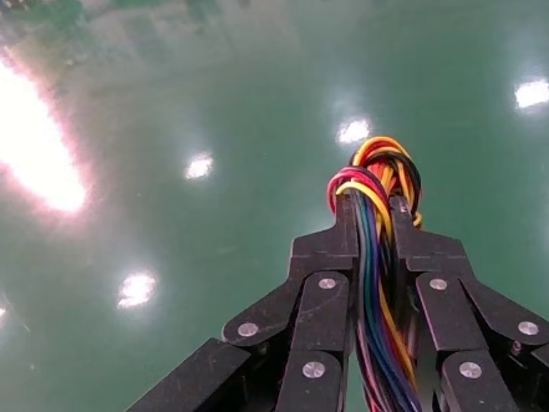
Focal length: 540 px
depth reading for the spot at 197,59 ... 12 ft.
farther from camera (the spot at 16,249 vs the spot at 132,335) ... The spot at 16,249.
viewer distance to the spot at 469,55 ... 8 ft.
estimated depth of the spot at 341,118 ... 8 ft.
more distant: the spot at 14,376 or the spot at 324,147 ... The spot at 324,147.
